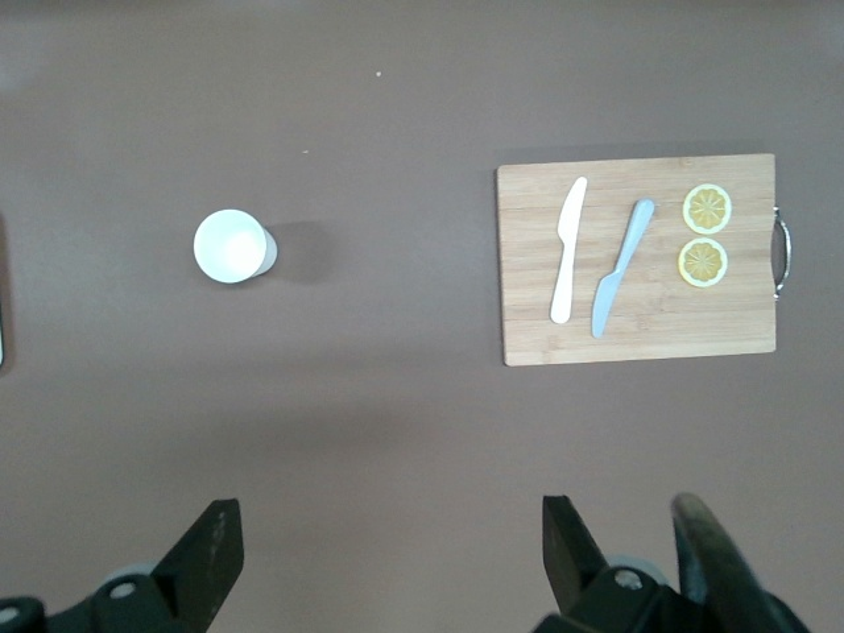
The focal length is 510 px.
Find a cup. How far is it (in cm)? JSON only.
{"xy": [235, 249], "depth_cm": 56.4}
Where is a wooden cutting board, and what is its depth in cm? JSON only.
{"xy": [663, 317], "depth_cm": 61.3}
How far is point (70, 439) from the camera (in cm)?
63.2
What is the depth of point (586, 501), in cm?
63.7
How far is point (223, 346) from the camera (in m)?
0.62
